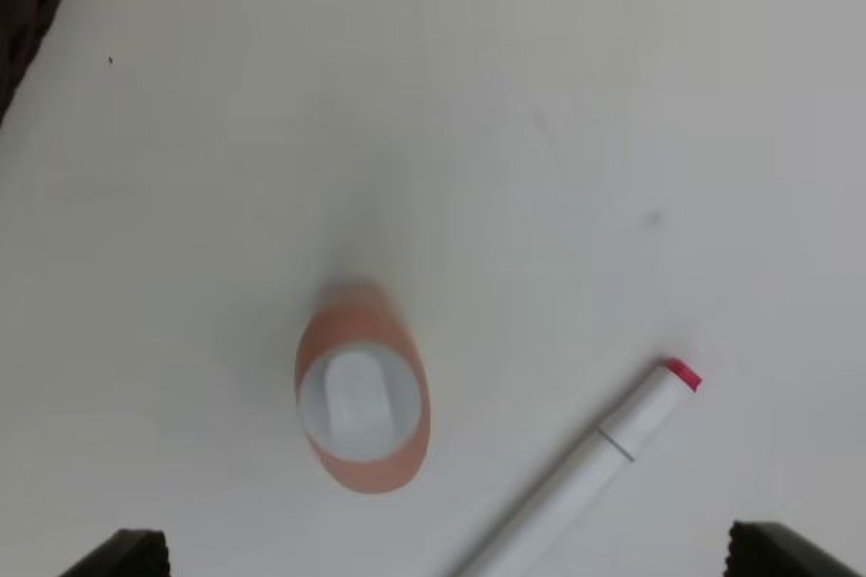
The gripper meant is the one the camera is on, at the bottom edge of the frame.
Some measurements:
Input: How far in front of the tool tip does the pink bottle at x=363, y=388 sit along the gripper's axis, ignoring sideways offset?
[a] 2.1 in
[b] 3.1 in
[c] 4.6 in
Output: [a] 2.1 in
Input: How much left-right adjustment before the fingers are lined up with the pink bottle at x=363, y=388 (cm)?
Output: 1.4 cm to the left
